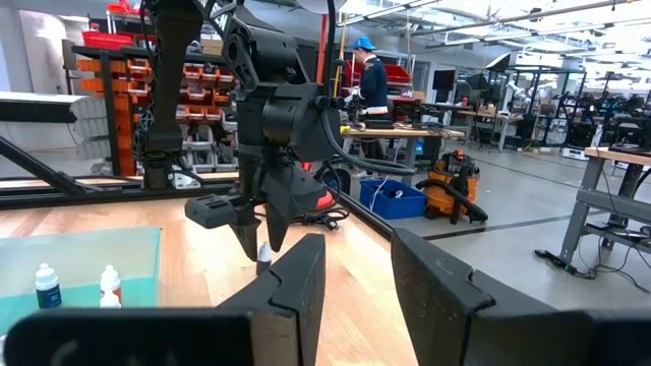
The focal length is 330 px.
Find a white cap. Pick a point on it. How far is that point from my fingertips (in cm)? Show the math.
Where the fingertips would meet: pixel (358, 241), depth ≈ 10.9 cm
White cap: pixel (46, 276), depth ≈ 34.3 cm
Forward = object depth - fingertip depth = 34.3 - 10.9 = 23.4 cm
Right of the fingertips ≈ -30.6 cm
Down from the fingertips ≈ 7.7 cm
Total distance = sqrt(forward^2 + right^2 + down^2) = sqrt(23.4^2 + (-30.6)^2 + 7.7^2) = 39.3 cm
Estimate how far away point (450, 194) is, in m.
2.740
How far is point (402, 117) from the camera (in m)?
3.564
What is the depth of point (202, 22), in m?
0.530
